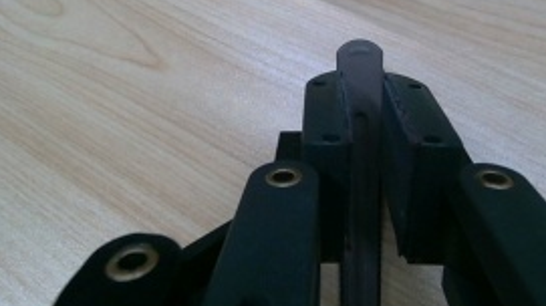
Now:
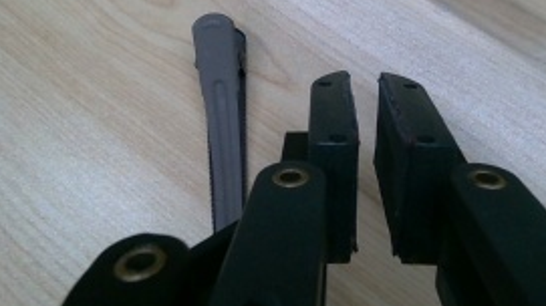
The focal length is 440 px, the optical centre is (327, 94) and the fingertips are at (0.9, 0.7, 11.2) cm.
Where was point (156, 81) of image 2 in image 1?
[36, 76]
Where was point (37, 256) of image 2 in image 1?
out of view
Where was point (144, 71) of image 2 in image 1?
[26, 69]
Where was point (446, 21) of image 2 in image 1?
[305, 1]
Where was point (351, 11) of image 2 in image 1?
[222, 3]
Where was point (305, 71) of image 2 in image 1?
[175, 54]
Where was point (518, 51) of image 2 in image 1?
[369, 17]
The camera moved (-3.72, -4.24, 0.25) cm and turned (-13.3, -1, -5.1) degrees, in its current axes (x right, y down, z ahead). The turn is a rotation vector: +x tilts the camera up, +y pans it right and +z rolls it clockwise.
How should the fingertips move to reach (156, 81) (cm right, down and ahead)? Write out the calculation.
Match in image 1: (36, 76)
Lens distortion: small
With the camera's turn undone = (36, 76) rotated by (13.3, 1, 5.1) degrees = (42, -55)
Parallax in y = -55 − 81 = -136 px
Pixels from centre = -55 − 94 = -149 px
Depth = (focal length × move down − pixels from centre × move ahead) ÷ parallax = (440 × (-4.24) − (-149) × 0.25) ÷ (-136) = (-1865.6 − (-37.25)) ÷ (-136) = -1828.35 ÷ (-136) = 13.4 cm
Right of the camera = (x − centre x) × depth ÷ focal length = (156 − 327) × 13.4 ÷ 440 = -5.2 cm
Down from the camera = (y − centre y) × depth ÷ focal length = (81 − 94) × 13.4 ÷ 440 = -0.4 cm
Offset = (right, down, depth) − fingertips = (-5.2, -0.4, 13.4) − (0.9, 0.7, 11.2) = (-6.1, -1.1, 2.2) cm
Would closing now pinch that exact spot? no
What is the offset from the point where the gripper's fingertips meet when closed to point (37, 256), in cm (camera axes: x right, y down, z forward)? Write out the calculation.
Match in image 1: out of view, so can't triangulate
Depth by eye ≈ 11.8 cm
Right of the camera = (x − centre x) × depth ÷ focal length = (37 − 327) × 11.8 ÷ 440 = -7.8 cm
Down from the camera = (y − centre y) × depth ÷ focal length = (256 − 94) × 11.8 ÷ 440 = 4.3 cm
Offset = (right, down, depth) − fingertips = (-7.8, 4.3, 11.8) − (0.9, 0.7, 11.2) = (-8.7, 3.6, 0.6) cm
Would closing now pinch that exact spot? no
